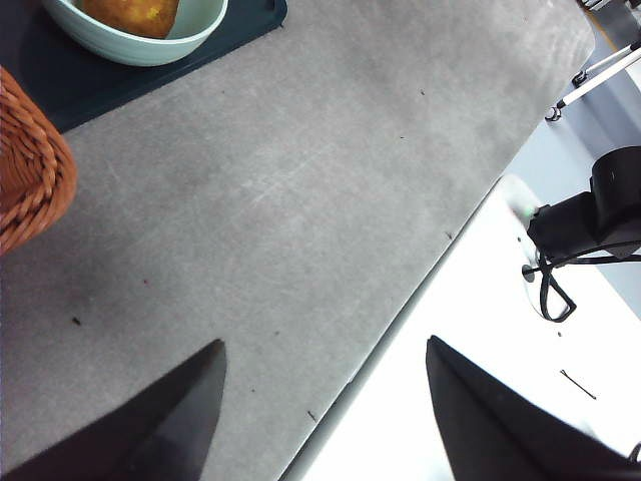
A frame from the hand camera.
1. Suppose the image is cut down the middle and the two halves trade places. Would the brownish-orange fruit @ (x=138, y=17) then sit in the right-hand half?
yes
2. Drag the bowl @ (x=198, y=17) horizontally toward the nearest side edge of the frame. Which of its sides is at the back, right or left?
right
